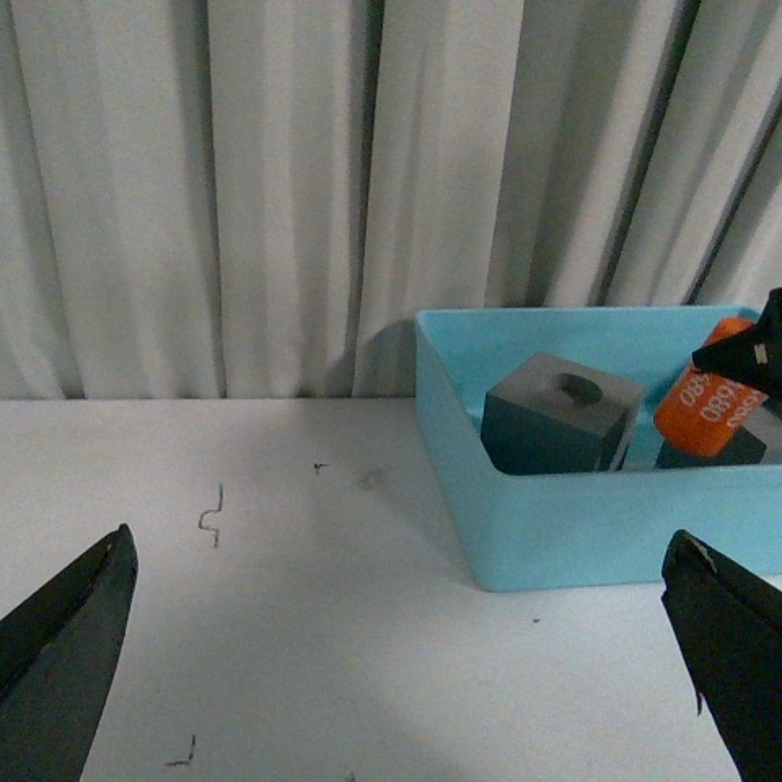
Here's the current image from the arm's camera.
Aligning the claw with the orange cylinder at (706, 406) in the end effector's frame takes 23 centimeters right and 14 centimeters down.
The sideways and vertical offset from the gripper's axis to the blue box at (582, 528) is 15 centimeters right and 19 centimeters down.
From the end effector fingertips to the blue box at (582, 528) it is 33 centimeters.
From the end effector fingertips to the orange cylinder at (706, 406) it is 39 centimeters.
